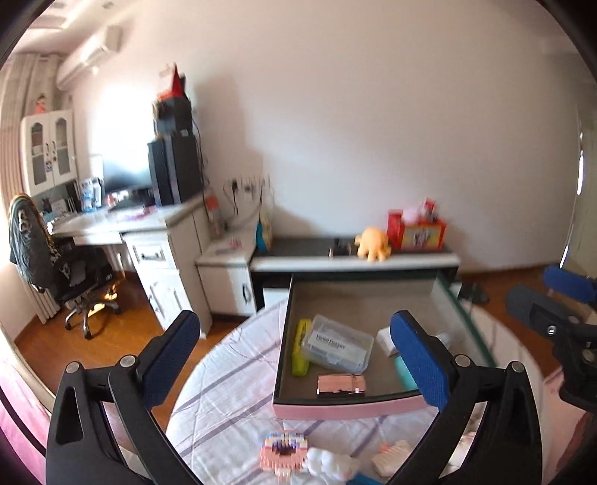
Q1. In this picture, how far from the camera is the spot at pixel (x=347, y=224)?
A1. 141.9cm

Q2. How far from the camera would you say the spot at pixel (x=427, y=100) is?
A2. 104.5cm

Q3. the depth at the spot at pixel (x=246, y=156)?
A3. 127.7cm

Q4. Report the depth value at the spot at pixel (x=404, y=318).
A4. 10.4cm

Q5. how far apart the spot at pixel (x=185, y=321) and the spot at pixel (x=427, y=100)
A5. 160.5cm

